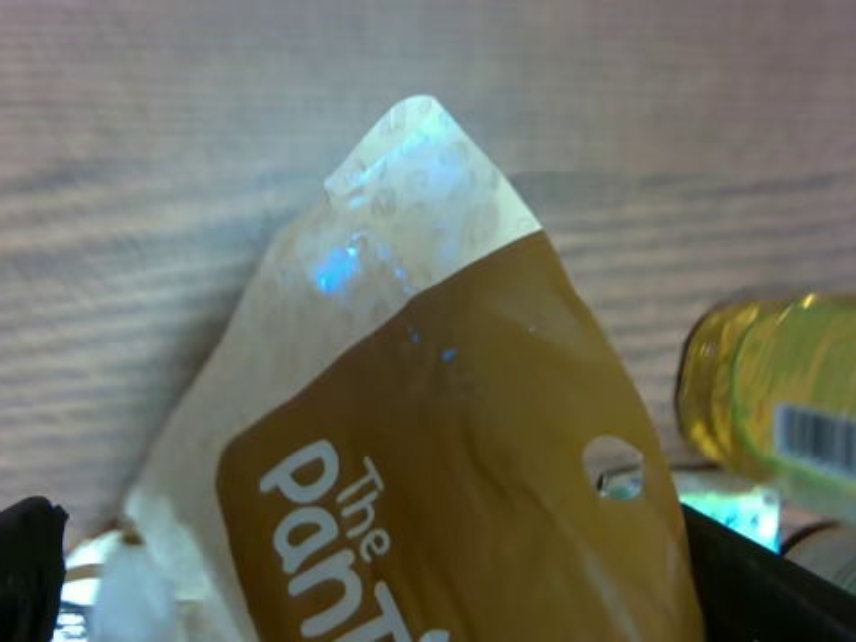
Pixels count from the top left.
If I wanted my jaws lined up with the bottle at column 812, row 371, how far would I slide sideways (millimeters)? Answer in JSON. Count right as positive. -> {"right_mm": 119}
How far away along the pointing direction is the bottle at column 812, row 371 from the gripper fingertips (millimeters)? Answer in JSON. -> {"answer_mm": 64}
